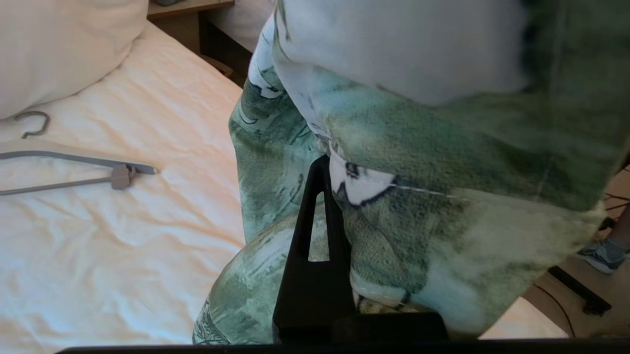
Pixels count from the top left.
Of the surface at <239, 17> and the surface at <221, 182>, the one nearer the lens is the surface at <221, 182>.
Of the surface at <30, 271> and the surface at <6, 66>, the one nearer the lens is the surface at <30, 271>.
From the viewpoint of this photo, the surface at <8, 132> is 23.7 in away.
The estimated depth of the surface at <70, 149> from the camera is 23.3 in.
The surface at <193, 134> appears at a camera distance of 27.3 in.
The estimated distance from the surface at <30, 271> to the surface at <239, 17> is 53.8 in.
